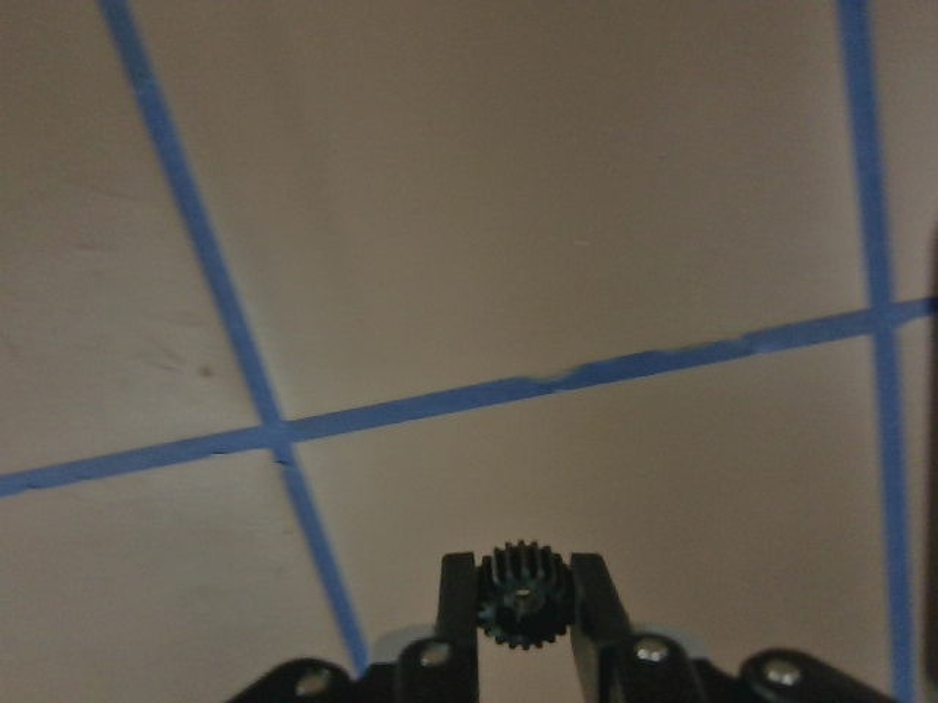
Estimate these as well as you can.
### Looking at the small black toothed bearing gear at (525, 585), how wide is it, in mm? Roughly is fine. Answer in a sentence.
Measured across, the small black toothed bearing gear at (525, 585) comes to 18 mm.

### Estimate the distance from the camera to the small black toothed bearing gear at (525, 585). Use mm. Roughly is fine. Answer in a sentence.
The small black toothed bearing gear at (525, 585) sits 140 mm from the camera.

